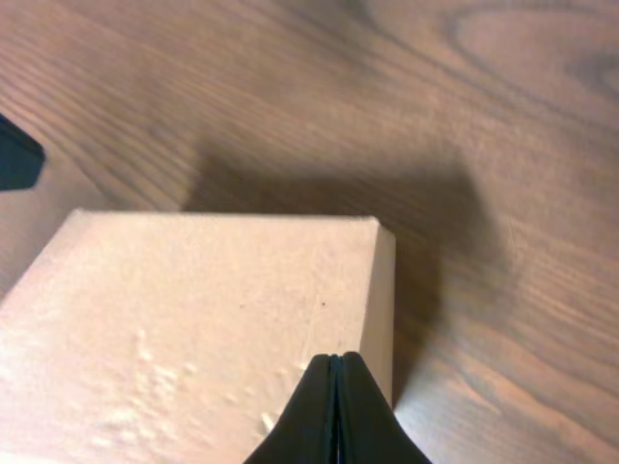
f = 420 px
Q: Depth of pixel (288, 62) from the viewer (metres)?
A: That's 0.350 metres.
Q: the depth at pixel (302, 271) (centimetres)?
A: That's 21.2 centimetres.
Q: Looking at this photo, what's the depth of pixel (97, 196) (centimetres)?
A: I'd estimate 39.4 centimetres.
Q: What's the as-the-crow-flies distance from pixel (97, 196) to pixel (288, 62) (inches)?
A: That's roughly 8.3 inches.
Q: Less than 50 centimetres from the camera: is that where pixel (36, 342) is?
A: yes
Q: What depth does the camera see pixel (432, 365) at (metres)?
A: Looks like 0.298 metres.
